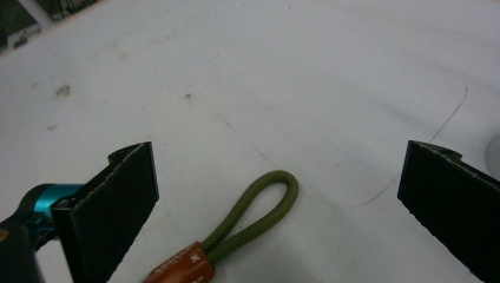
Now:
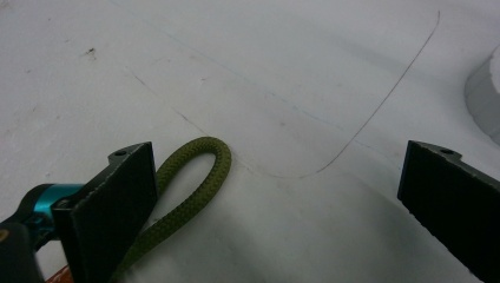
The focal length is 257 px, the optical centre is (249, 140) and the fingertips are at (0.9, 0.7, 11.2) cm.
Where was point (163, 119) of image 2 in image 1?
[245, 154]
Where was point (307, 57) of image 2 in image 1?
[356, 115]
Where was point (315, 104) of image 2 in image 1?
[362, 153]
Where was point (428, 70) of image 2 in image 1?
[456, 134]
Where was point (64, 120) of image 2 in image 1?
[170, 147]
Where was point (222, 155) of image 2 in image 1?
[293, 185]
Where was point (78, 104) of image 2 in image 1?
[179, 136]
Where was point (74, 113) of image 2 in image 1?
[177, 143]
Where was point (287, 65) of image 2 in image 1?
[340, 120]
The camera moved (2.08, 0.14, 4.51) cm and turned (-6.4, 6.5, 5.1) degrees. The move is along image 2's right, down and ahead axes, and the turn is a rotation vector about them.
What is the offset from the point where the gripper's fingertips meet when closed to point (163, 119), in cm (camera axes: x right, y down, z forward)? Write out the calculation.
Match in image 1: (245, 154)
Lens distortion: small
With the camera's turn undone = (245, 154) rotated by (6.4, -6.5, -5.1) degrees = (216, 127)
Parallax in x = 216 - 163 = 53 px
Pixels from centre = 216 - 249 = -33 px
Depth = (focal length * move right - pixels from centre * move ahead) / parallax = (257 * 2.08 - (-33) * 4.51) / 53 = (534.56 - (-148.83)) / 53 = 683.39 / 53 = 12.9 cm
Right of the camera = (x - centre x) * depth / focal length = (163 - 249) * 12.9 / 257 = -4.3 cm
Down from the camera = (y - centre y) * depth / focal length = (119 - 140) * 12.9 / 257 = -1.1 cm
Offset = (right, down, depth) - fingertips = (-4.3, -1.1, 12.9) - (0.9, 0.7, 11.2) = (-5.2, -1.8, 1.7) cm
Is that point where the fingertips would close? no
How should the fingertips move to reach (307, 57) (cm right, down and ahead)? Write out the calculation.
Match in image 1: (356, 115)
Lens distortion: small
With the camera's turn undone = (356, 115) rotated by (6.4, -6.5, -5.1) degrees = (321, 79)
Parallax in y = 79 - 57 = 22 px
Pixels from centre = 79 - 140 = -61 px
Depth = (focal length * move down - pixels from centre * move ahead) / parallax = (257 * 0.14 - (-61) * 4.51) / 22 = (35.98 - (-275.11)) / 22 = 311.09 / 22 = 14.1 cm
Right of the camera = (x - centre x) * depth / focal length = (307 - 249) * 14.1 / 257 = 3.2 cm
Down from the camera = (y - centre y) * depth / focal length = (57 - 140) * 14.1 / 257 = -4.6 cm
Offset = (right, down, depth) - fingertips = (3.2, -4.6, 14.1) - (0.9, 0.7, 11.2) = (2.3, -5.3, 2.9) cm
Is that point where the fingertips would close? no
